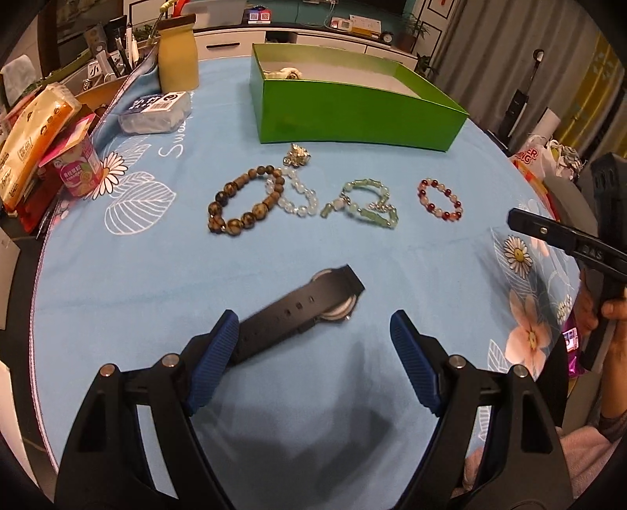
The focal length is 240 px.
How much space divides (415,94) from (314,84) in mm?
256

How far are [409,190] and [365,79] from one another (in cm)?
28.6

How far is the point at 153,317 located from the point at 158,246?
5.4 centimetres

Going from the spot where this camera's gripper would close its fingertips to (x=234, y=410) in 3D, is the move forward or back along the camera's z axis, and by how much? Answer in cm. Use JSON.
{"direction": "back", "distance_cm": 2.2}

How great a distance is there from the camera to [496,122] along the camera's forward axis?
1576mm

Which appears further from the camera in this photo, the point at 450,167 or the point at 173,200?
the point at 450,167

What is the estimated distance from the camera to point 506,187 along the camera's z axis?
0.31 meters

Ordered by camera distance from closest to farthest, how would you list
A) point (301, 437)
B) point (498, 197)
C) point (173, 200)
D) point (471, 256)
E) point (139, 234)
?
point (301, 437) → point (139, 234) → point (173, 200) → point (471, 256) → point (498, 197)

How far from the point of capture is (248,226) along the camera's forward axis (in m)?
0.17

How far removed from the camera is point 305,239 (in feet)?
0.58

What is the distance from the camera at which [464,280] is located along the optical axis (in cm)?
18.5

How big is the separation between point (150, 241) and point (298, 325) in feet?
0.42

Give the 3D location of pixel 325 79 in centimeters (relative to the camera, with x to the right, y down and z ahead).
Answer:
(2.1, -29.9, 35.1)

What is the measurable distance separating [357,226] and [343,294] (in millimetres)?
75

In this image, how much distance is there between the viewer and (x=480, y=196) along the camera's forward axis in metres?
0.27

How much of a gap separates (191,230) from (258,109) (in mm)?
148

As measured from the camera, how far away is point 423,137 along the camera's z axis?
0.27m

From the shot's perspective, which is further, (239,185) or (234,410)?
(239,185)

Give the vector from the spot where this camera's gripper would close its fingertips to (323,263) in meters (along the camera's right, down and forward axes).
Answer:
(0.008, -0.024, 0.039)

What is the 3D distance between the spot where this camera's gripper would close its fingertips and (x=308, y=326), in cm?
1.7

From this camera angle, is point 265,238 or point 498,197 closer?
point 265,238

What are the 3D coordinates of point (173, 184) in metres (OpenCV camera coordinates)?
(-0.125, -0.057, 0.184)

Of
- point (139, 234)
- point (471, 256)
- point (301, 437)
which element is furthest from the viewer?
point (471, 256)

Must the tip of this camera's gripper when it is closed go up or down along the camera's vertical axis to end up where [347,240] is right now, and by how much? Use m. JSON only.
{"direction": "up", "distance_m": 0.041}

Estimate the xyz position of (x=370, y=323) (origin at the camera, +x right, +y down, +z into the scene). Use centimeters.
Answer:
(3.8, 4.9, 15.2)

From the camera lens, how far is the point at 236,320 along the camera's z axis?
0.359 feet

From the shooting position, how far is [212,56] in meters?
1.18
